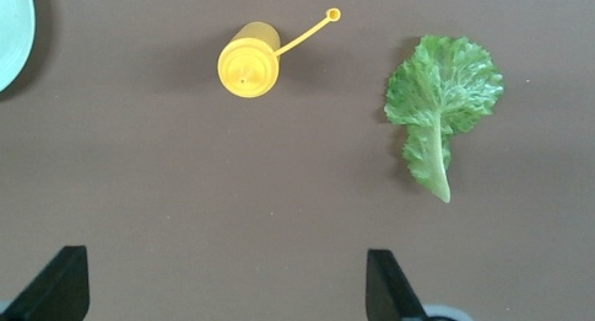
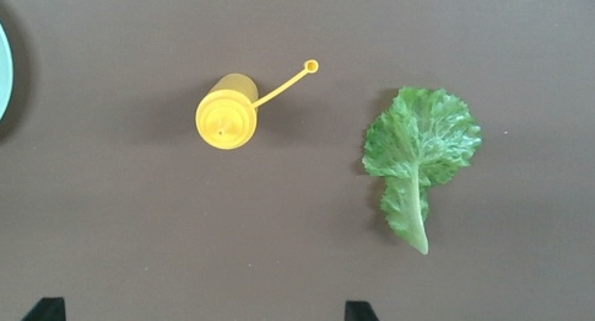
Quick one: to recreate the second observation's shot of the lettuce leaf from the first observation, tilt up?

yes

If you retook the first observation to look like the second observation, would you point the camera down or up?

up

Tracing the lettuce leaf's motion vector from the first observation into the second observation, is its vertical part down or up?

down

